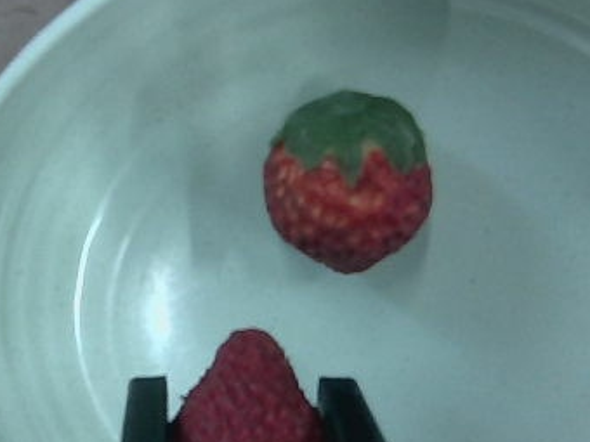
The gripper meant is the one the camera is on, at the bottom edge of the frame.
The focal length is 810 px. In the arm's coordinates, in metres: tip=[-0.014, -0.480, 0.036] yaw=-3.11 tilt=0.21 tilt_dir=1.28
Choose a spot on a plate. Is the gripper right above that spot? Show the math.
Plate: pixel (538, 347)
Where the gripper would land: (245, 424)
Offset right in the image ≈ 0.064 m
Offset up in the image ≈ 0.000 m
Image right, in the arm's axes = (cos(yaw), sin(yaw)) = (cos(-3.11), sin(-3.11)) = (-1.000, -0.032)
Image up, in the arm's axes = (-sin(yaw), cos(yaw)) = (0.032, -1.000)
Move = offset right * image right + offset up * image up = 0.064 * (-1.000, -0.032) + 0.000 * (0.032, -1.000) = (-0.064, -0.002) m
Goal = tip + move = (-0.014, -0.480) + (-0.064, -0.002) = (-0.078, -0.482) m
Length of the move = sqrt((-0.064)^2 + (-0.002)^2) = 0.064 m
Lined up (within 0.02 m)? 0.064 >= 0.02, so no
